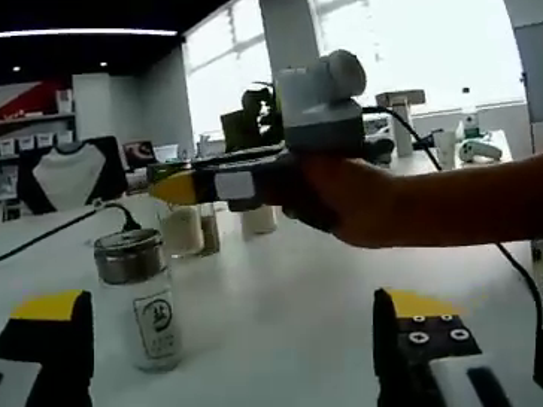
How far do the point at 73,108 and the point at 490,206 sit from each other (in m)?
5.291

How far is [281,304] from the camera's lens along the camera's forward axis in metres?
0.254

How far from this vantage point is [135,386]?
0.157 meters

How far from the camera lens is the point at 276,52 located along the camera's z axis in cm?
293.7

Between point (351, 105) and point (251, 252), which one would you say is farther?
point (251, 252)

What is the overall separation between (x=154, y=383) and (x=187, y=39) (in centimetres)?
468.8

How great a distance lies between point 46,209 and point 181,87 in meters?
3.758

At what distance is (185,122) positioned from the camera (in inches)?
171.55

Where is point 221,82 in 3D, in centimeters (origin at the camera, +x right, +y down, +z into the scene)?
(-61.6, -151.2, 369.7)

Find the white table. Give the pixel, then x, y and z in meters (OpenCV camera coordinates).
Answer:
(270,382), at (0.002, 0.105, 0.162)

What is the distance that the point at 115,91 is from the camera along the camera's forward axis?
4655mm

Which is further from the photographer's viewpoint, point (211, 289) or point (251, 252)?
point (251, 252)

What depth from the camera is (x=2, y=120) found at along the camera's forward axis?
3290 mm

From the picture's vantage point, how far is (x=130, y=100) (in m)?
4.848

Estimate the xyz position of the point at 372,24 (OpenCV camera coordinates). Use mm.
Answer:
(887, -1445, 2216)

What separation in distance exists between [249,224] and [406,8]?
242.6 cm

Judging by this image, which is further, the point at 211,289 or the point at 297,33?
the point at 297,33

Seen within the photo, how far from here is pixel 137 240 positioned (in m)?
0.170
